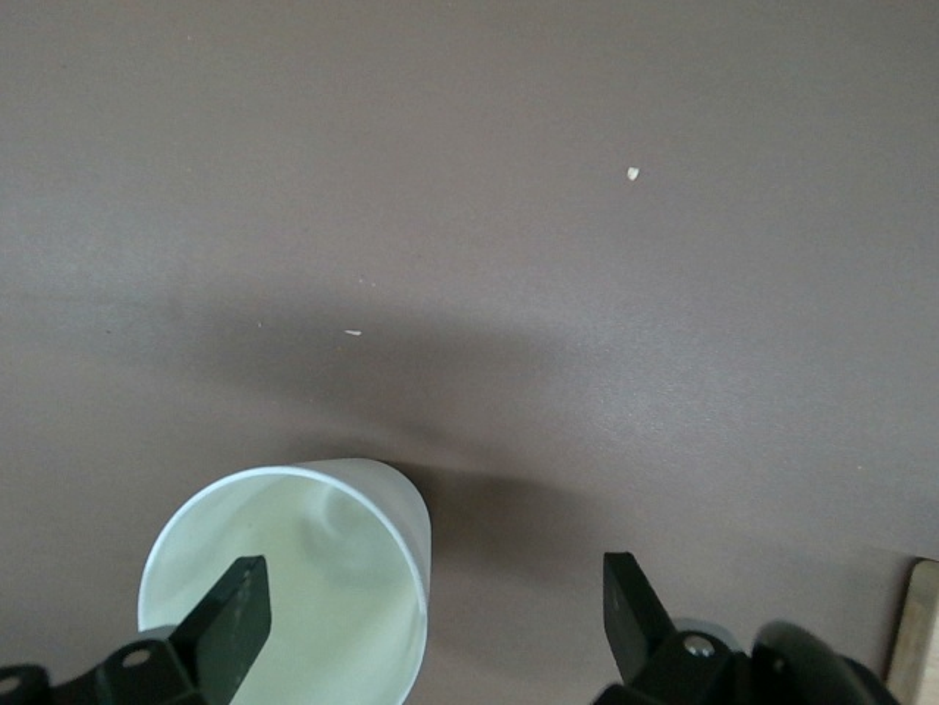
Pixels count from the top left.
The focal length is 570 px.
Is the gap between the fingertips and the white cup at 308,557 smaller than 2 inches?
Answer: No
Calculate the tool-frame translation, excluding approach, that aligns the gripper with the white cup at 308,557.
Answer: 2.1 inches left and 1.1 inches down
